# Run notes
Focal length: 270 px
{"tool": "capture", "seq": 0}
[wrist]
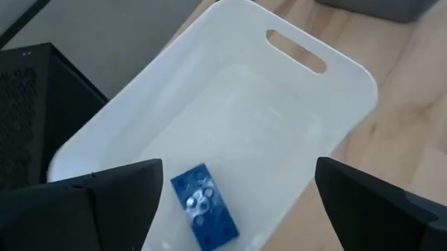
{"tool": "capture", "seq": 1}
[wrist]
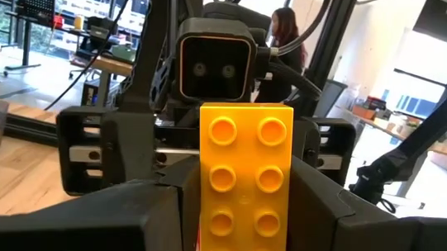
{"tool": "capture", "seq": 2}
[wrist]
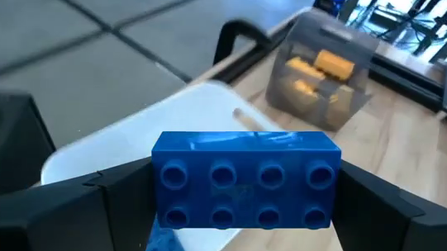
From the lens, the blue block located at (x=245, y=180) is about 9.5 cm away.
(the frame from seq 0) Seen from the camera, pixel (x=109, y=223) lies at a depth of 6.5 cm.
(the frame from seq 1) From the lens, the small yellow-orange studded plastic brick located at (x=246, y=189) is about 9.2 cm away.
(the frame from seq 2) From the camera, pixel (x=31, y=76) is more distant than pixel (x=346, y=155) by 114.0 cm.
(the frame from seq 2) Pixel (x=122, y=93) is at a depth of 155.9 cm.
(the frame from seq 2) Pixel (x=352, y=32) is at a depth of 48.9 cm.
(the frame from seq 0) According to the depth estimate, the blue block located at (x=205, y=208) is 21.7 cm from the camera.
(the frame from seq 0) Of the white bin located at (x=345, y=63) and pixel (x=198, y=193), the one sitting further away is pixel (x=198, y=193).
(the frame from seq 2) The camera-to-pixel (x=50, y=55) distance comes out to 166.4 cm.
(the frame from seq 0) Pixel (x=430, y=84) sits 26.3 cm from the camera.
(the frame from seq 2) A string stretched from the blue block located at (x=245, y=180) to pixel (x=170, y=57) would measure 188.7 cm.
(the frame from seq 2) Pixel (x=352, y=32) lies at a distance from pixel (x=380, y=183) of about 48.6 cm.
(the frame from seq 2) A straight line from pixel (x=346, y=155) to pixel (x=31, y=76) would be 175.8 cm long.
